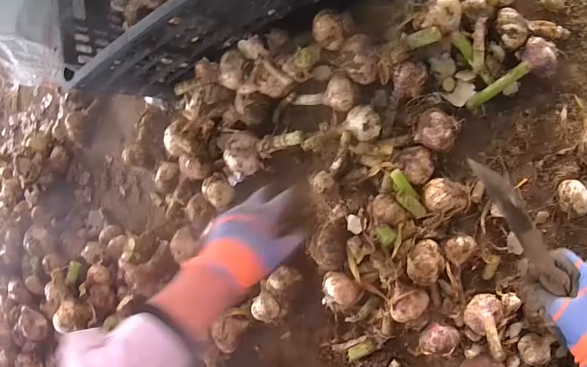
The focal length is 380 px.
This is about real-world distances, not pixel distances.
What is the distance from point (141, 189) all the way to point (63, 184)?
0.804 feet

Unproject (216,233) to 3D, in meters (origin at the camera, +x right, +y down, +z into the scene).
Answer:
(-0.080, 0.052, 0.388)

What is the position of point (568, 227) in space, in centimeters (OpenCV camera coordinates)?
(35.4, 5.7, 39.9)

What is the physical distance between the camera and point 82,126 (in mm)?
649

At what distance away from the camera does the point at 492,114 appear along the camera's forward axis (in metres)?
0.437

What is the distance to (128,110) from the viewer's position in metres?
0.624

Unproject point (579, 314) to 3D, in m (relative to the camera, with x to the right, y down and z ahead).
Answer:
(0.236, 0.111, 0.239)

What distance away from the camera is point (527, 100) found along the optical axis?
0.418m

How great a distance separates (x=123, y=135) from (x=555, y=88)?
691 millimetres

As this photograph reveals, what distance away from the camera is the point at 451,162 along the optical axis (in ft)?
1.522

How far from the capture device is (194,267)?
1.160ft

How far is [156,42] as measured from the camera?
391mm

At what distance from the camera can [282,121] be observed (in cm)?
52.6

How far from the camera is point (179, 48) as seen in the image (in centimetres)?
43.9
